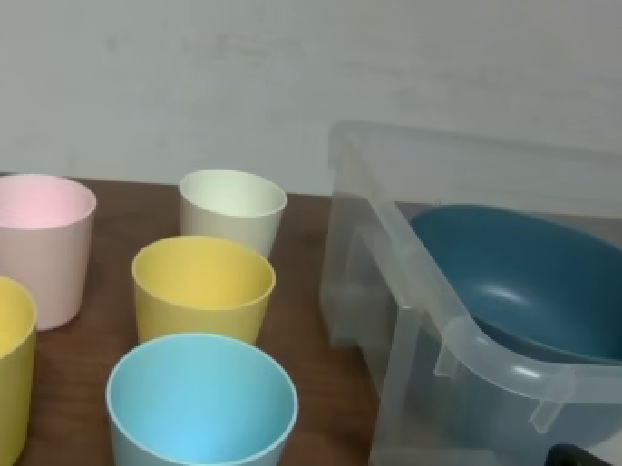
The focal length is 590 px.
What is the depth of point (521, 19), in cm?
56.0
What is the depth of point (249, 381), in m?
0.26
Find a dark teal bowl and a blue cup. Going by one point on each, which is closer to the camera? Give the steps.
Dark teal bowl: pixel (561, 296), depth: about 40.1 cm
Blue cup: pixel (202, 396), depth: about 27.7 cm
Depths: 27.7 < 40.1
Closer: blue cup
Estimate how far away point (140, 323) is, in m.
0.32
